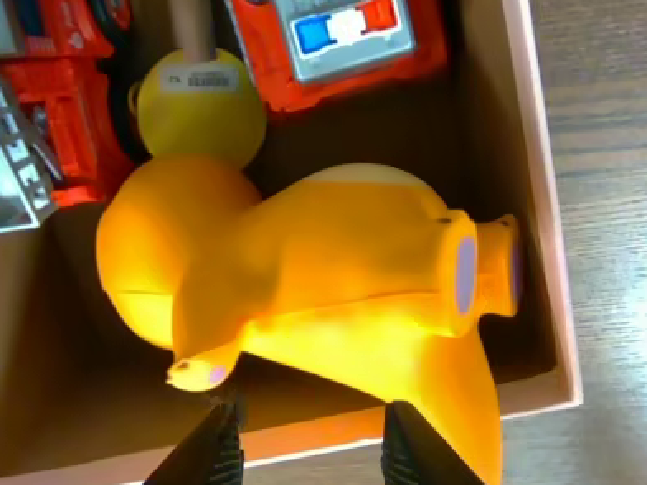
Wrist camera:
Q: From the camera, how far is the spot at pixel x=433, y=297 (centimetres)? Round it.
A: 11 centimetres
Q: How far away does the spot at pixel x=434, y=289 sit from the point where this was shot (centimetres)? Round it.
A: 11 centimetres
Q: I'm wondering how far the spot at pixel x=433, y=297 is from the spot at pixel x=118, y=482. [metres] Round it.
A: 0.11 metres
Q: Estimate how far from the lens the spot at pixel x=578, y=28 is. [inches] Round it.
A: 8 inches
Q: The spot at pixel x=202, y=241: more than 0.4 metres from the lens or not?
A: no
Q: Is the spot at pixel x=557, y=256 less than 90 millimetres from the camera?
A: no
